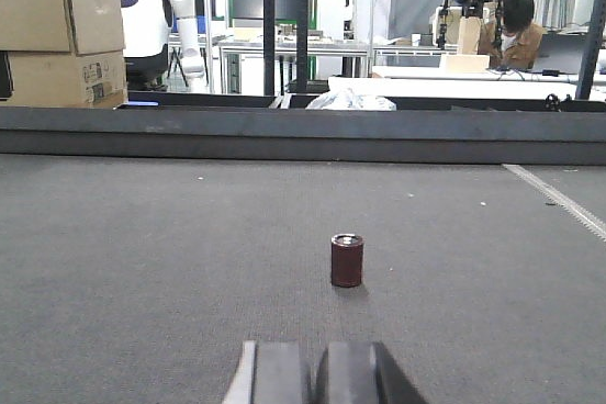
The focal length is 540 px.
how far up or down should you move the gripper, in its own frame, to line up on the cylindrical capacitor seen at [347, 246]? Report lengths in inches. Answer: Move 4.4in down.
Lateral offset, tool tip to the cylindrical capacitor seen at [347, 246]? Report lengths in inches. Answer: 1.3in to the right, approximately.
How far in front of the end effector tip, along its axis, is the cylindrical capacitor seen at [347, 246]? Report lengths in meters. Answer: Something like 0.339m.
